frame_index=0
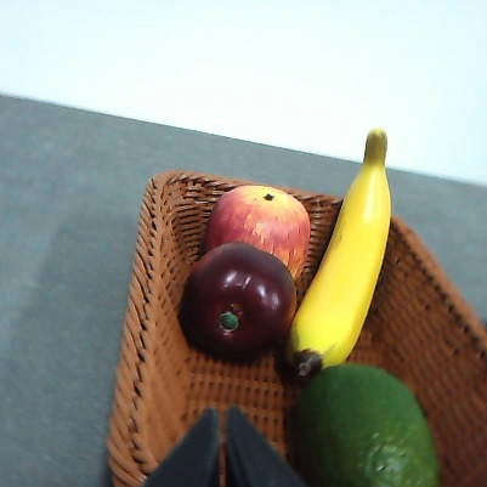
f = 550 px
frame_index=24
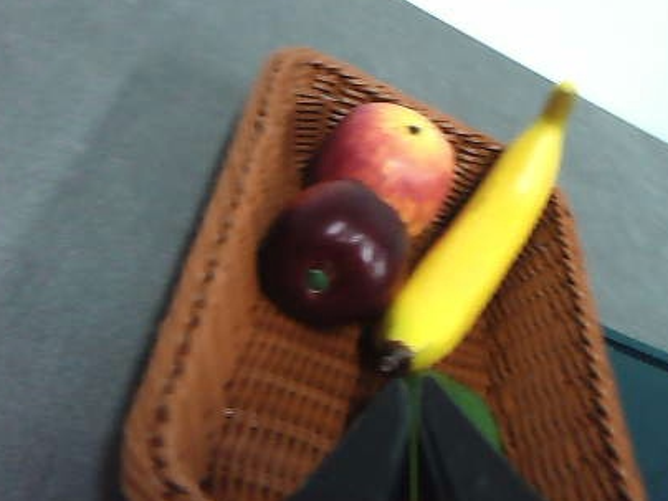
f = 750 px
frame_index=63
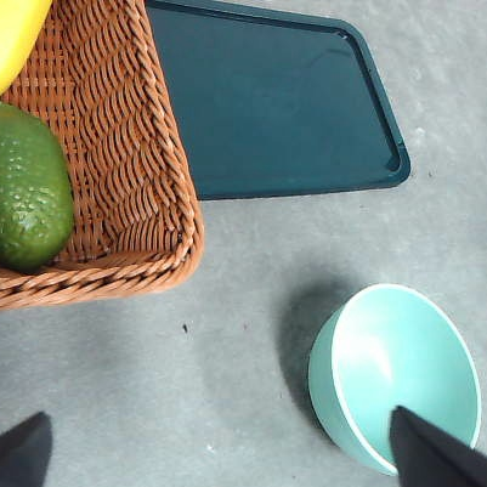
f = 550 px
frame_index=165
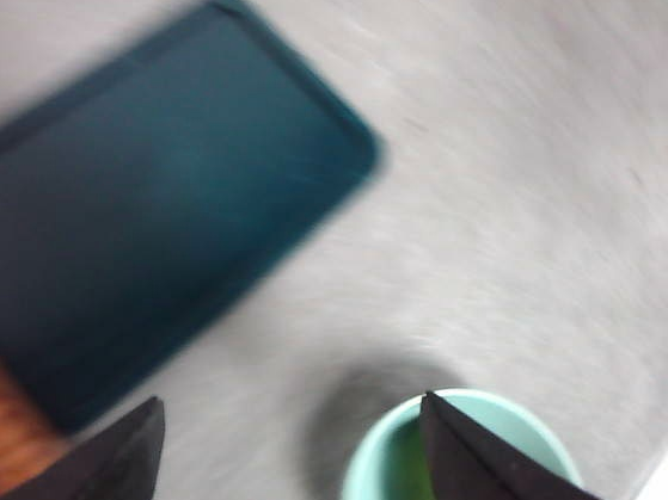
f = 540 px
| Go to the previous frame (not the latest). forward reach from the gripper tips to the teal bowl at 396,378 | 10.1in |
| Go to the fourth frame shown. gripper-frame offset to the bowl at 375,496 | right: 1.7in, down: 5.7in, forward: 5.2in |
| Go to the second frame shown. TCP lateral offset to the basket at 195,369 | left: 2.8in |
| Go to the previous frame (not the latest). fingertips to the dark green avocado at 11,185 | 7.0in |
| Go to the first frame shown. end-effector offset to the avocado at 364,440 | right: 2.2in, down: 2.5in, forward: 3.2in |
